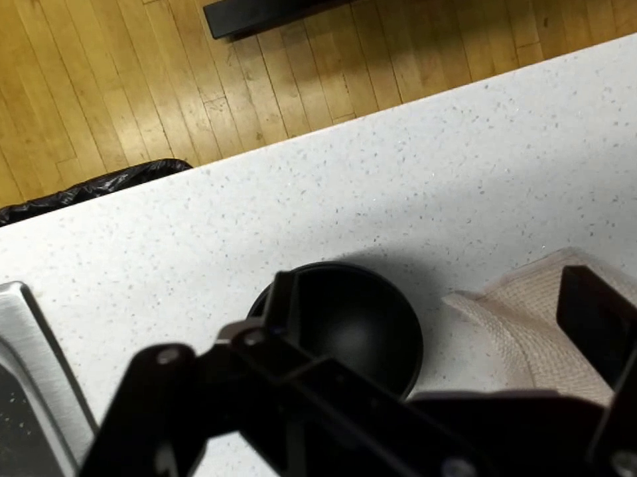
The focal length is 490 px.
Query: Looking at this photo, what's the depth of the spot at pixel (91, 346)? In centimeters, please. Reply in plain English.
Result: It's roughly 40 cm from the lens.
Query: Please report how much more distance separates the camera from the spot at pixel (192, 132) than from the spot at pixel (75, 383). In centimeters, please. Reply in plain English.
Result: It's 91 cm farther away.
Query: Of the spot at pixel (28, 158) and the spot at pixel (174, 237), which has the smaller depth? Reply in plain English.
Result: The nearer one is the spot at pixel (174, 237).
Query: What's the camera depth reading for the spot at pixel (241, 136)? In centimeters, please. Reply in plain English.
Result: 132 cm, roughly.
